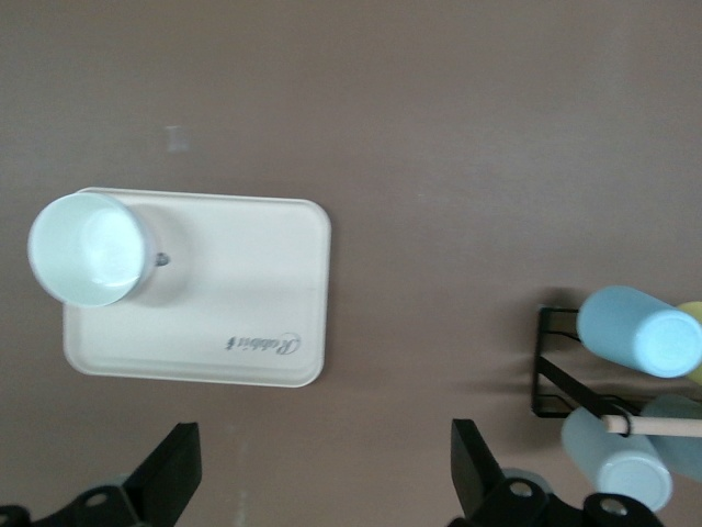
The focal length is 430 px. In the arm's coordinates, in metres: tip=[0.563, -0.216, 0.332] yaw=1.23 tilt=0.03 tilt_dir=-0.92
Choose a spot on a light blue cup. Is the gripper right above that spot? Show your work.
Light blue cup: at (630, 328)
Where the gripper would land: (350, 288)
Gap right in the image ≈ 0.240 m
Gap up in the image ≈ -0.017 m
Image right, in the arm's axes = (cos(yaw), sin(yaw)) = (cos(1.23), sin(1.23)) = (0.334, 0.942)
Image up, in the arm's axes = (-sin(yaw), cos(yaw)) = (-0.942, 0.334)
Move = gap right × image right + gap up × image up = 0.240 × (0.334, 0.942) + (-0.017) × (-0.942, 0.334) = (0.096, 0.220) m
Target = tip + move = (0.563, -0.216) + (0.096, 0.220) = (0.659, 0.004) m
Distance to move = √(0.096² + 0.220²) = 0.240 m
Lined up (within 0.02 m)? 0.240 ≥ 0.02, so no
